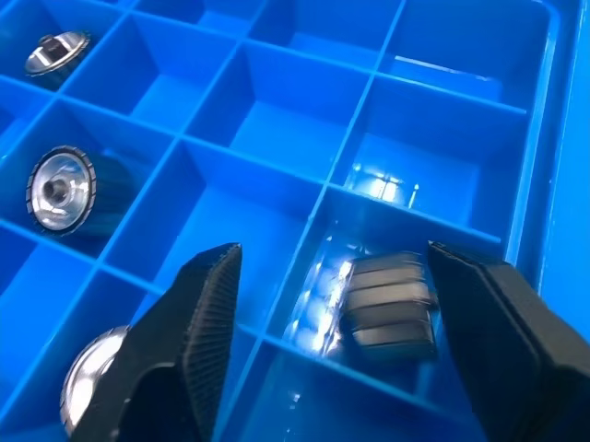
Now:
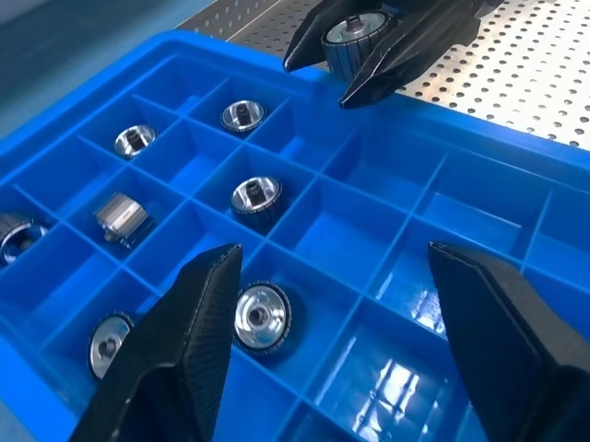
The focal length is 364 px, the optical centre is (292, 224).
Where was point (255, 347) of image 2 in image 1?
[63, 229]
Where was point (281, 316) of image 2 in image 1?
[88, 185]
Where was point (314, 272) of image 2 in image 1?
[126, 125]
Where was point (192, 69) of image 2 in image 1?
out of view
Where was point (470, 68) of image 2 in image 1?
out of view
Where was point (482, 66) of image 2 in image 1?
out of view
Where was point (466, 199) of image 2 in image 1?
[325, 29]
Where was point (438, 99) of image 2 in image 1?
out of view
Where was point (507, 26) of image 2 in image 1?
out of view
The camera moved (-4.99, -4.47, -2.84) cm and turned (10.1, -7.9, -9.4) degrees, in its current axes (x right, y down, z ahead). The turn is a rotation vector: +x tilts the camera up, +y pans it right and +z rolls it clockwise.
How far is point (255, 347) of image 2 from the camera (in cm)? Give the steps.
Same point in image 1: (63, 229)
Lens distortion: small
Without the rotation = (63, 229) rotated by (-10.1, 7.9, 9.4) degrees = (123, 260)
Disparity in x = 123 − 255 = -132 px
Pixels from centre = 123 − 292 = -169 px
Depth = (focal length × move right − pixels from centre × move ahead) / disparity = (364 × (-4.99) − (-169) × (-2.84)) / (-132) = (-1816.36 − 479.96) / (-132) = -2296.32 / (-132) = 17.4 cm
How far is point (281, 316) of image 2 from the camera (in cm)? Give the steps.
Same point in image 1: (88, 185)
Lens distortion: small
Without the rotation = (88, 185) rotated by (-10.1, 7.9, 9.4) degrees = (154, 223)
Disparity in x = 154 − 281 = -127 px
Pixels from centre = 154 − 292 = -138 px
Depth = (focal length × move right − pixels from centre × move ahead) / disparity = (364 × (-4.99) − (-138) × (-2.84)) / (-127) = (-1816.36 − 391.92) / (-127) = -2208.28 / (-127) = 17.4 cm
